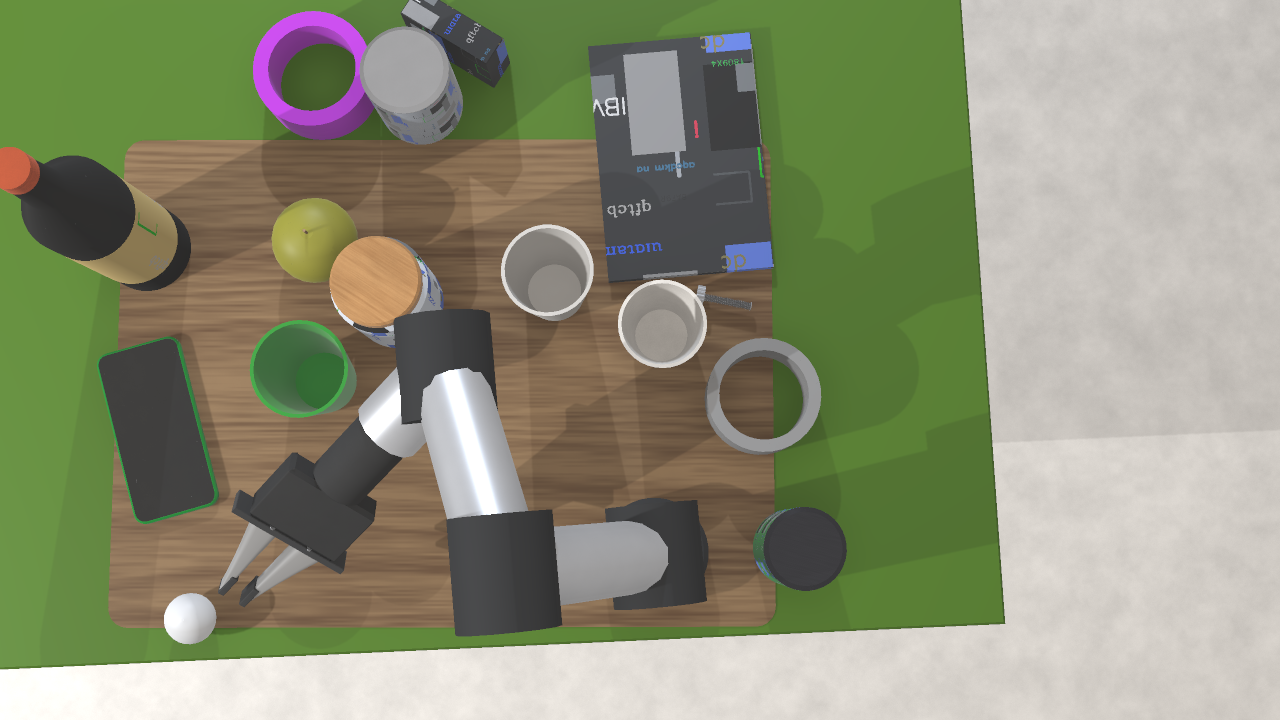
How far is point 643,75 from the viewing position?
1360 millimetres

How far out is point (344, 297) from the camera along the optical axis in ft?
4.002

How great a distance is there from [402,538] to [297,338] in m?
0.196

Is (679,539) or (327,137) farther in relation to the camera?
(327,137)

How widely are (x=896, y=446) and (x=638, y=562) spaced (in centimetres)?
33.8

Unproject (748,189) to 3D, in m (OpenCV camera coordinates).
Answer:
(0.096, -0.151, 1.348)

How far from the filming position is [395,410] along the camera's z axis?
110.1cm

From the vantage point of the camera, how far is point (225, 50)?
4.507 feet

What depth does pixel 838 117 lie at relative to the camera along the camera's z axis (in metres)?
1.366

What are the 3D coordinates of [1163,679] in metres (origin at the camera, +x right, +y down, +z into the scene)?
(0.721, 0.440, 2.099)

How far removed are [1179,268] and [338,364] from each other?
52.30 inches

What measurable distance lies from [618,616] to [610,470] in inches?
4.96

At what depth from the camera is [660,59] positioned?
4.466 feet

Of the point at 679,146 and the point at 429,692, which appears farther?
the point at 429,692

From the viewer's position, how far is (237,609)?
1.316 m

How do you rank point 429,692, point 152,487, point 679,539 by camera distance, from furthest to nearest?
point 429,692 → point 152,487 → point 679,539

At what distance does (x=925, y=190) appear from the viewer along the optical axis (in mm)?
1359
